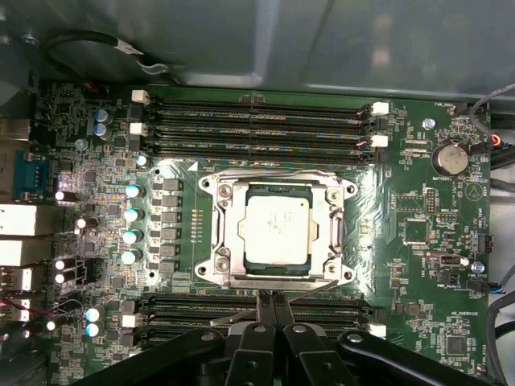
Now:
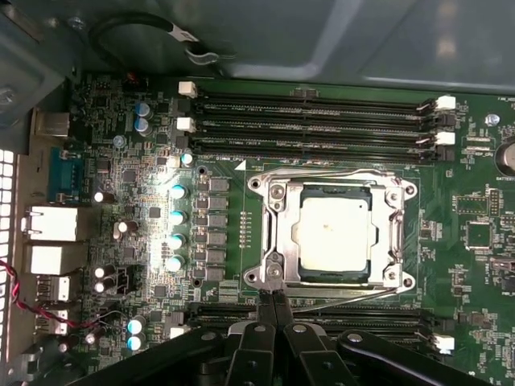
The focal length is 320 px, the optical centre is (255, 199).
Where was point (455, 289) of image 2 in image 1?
[393, 282]
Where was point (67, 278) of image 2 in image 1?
[29, 270]
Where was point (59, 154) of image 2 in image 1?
[24, 156]
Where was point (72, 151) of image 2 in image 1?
[37, 154]
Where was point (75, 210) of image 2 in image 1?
[34, 207]
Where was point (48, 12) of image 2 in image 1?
[1, 31]
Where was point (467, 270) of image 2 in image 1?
[405, 264]
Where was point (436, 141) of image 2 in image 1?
[371, 144]
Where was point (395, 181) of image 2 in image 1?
[336, 181]
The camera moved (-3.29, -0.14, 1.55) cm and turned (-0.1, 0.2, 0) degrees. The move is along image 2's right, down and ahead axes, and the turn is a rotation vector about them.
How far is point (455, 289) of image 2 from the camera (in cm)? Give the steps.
In image 1: (393, 282)
Lens distortion: small
Without the rotation = (393, 282) rotated by (0.1, -0.2, 0) degrees = (392, 281)
Shift in x = 392 - 455 = -63 px
Pixels from centre = 392 - 255 = 137 px
Depth = (focal length × move right - pixels from centre × move ahead) / shift = (320 × (-3.29) - 137 × 1.55) / (-63) = (-1052.8 - 212.35) / (-63) = -1265.15 / (-63) = 20.1 cm
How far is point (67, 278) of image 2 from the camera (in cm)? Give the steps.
In image 1: (29, 270)
Lens distortion: small
Without the rotation = (29, 270) rotated by (0.1, -0.2, 0) degrees = (27, 270)
Shift in x = 27 - 67 = -40 px
Pixels from centre = 27 - 255 = -228 px
Depth = (focal length × move right - pixels from centre × move ahead) / shift = (320 × (-3.29) - (-228) × 1.55) / (-40) = (-1052.8 - (-353.4)) / (-40) = -699.4 / (-40) = 17.5 cm
